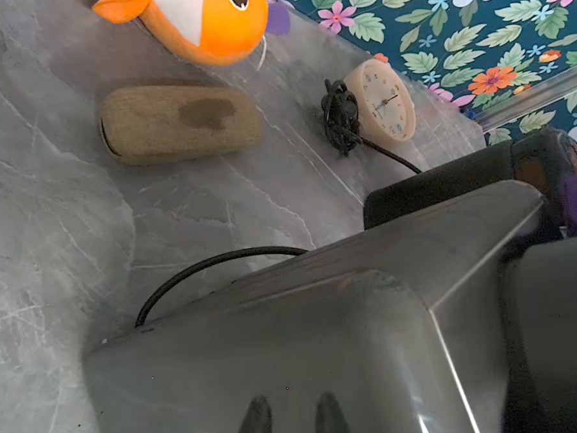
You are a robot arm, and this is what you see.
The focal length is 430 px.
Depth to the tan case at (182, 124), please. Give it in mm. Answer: 380
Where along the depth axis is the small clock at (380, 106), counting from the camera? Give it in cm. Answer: 61.6
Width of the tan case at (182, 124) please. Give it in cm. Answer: 6.5
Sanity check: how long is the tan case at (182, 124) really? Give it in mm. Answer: 153
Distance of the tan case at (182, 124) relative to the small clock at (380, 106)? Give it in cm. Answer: 32.4
